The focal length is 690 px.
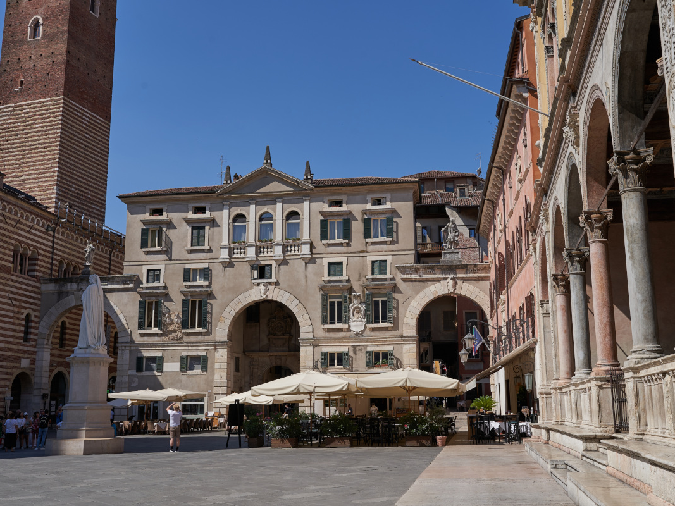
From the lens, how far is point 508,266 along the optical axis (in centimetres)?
2882

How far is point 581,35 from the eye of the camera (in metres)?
10.0

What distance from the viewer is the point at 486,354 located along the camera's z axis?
4671 cm

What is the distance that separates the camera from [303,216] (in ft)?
134

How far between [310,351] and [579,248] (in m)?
26.7

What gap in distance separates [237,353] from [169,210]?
32.0 ft

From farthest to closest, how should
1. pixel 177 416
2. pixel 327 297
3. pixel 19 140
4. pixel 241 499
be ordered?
pixel 19 140, pixel 327 297, pixel 177 416, pixel 241 499

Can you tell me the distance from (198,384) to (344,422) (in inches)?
778

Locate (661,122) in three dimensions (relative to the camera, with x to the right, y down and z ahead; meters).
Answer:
(5.17, -2.09, 10.84)

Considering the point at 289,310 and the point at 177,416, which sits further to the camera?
the point at 289,310

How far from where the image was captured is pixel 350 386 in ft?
73.3

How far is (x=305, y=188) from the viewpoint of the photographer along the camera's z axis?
40.8 metres

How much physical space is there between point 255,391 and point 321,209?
2026 cm

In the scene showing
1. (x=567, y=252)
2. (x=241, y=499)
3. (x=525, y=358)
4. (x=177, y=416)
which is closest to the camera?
(x=241, y=499)

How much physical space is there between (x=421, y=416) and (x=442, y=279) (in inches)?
699

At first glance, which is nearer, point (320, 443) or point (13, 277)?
point (320, 443)

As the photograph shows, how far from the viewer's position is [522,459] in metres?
15.0

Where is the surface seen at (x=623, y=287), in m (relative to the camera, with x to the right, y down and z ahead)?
(6.34, 0.76, 15.07)

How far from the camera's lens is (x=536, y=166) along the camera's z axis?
1912 centimetres

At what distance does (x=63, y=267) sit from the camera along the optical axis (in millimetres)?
44741

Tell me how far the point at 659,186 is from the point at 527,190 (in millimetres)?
8181

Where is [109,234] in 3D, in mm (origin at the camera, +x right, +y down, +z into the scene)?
(-16399, -1298, 49869)

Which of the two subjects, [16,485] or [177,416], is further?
[177,416]
